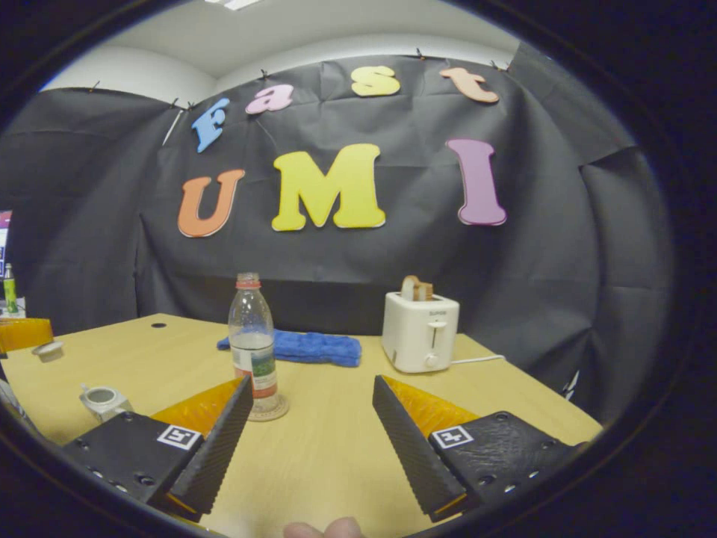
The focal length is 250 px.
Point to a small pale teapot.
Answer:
[104,400]

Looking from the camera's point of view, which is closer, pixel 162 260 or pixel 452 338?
pixel 452 338

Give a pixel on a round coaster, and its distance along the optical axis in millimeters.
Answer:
(269, 409), 268 millimeters

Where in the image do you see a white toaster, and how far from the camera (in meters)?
[420, 332], 0.435 meters

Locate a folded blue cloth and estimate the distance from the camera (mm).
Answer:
[297, 347], 529 mm

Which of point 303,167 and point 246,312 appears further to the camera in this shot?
point 303,167

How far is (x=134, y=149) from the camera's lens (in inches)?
29.67

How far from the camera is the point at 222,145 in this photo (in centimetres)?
83.3

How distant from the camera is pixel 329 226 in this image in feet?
2.288

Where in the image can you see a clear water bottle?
[252, 340]

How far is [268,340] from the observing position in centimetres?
27.4

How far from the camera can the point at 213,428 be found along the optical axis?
65 millimetres

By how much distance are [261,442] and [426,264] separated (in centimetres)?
59.7

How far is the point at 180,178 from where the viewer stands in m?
0.858

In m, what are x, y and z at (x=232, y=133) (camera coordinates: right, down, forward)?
(-0.544, -0.733, 0.830)

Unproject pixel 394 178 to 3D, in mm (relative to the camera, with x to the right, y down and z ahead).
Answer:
(119, -307, 671)

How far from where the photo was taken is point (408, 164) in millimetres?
666

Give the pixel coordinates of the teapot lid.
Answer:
[49, 349]

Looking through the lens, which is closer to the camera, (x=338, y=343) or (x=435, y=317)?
(x=435, y=317)

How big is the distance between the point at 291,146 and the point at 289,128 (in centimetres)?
12.4

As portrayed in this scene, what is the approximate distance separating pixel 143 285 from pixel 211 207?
618 mm

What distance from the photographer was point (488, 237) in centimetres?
61.1

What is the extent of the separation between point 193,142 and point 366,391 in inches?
57.19
